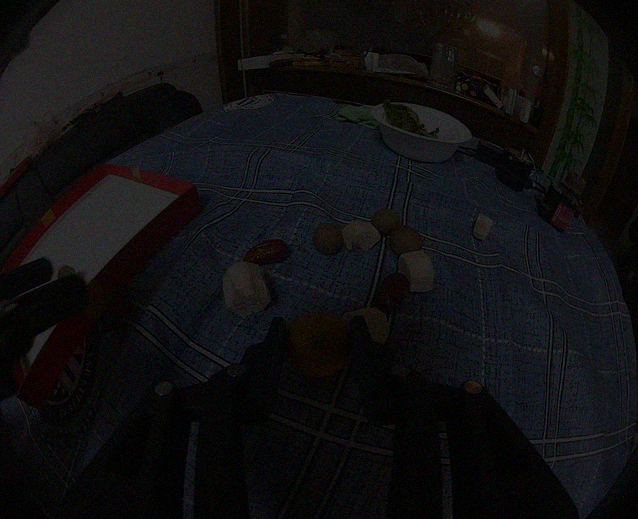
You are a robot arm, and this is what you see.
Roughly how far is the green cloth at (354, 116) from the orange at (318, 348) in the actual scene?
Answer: 0.403 m
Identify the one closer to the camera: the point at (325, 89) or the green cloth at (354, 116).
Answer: The green cloth at (354, 116)
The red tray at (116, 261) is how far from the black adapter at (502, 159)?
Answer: 0.467 m
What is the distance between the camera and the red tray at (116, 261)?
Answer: 0.135 m
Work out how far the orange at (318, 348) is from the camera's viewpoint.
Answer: 0.101 m
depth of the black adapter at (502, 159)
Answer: 0.262 m
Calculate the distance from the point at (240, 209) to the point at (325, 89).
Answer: 0.690 m
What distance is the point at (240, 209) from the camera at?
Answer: 0.197 m
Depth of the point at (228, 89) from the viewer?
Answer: 1.003 m
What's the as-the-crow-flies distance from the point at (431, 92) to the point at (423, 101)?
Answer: 0.037 m
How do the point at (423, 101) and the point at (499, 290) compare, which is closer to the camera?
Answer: The point at (499, 290)
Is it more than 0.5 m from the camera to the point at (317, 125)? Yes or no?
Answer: No
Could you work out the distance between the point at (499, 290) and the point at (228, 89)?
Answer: 1.408 m
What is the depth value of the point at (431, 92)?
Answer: 0.477 m
